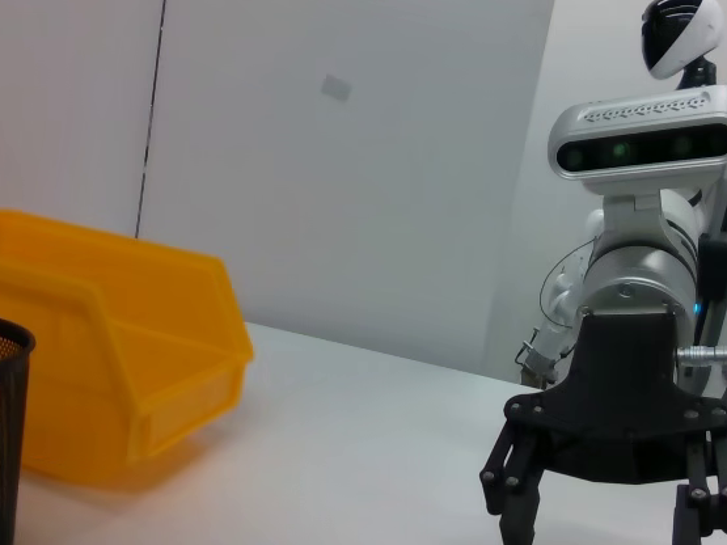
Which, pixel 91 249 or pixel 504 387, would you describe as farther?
pixel 504 387

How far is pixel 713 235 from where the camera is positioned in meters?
1.995

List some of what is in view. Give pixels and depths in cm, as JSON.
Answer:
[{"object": "yellow trash can", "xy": [110, 359], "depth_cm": 41.3}]

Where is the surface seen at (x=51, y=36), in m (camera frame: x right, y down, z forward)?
(-0.314, -0.238, 0.805)

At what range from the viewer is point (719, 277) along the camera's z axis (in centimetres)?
193.4

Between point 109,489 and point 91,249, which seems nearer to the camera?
point 109,489

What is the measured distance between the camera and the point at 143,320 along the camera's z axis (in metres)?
0.549

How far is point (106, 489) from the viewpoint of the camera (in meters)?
0.450

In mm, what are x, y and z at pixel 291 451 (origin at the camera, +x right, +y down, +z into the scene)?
(-49, 122, 542)

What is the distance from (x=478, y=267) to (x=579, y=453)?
455mm

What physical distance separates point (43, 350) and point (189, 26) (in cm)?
50.9

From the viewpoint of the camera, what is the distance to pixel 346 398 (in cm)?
66.0

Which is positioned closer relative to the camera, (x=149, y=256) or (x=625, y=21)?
(x=149, y=256)

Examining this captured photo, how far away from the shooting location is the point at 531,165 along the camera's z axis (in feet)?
7.715

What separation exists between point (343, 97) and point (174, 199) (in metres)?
0.216

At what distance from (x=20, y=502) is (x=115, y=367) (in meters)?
0.090

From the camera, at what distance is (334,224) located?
84.6cm

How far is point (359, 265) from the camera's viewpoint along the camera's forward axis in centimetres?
84.8
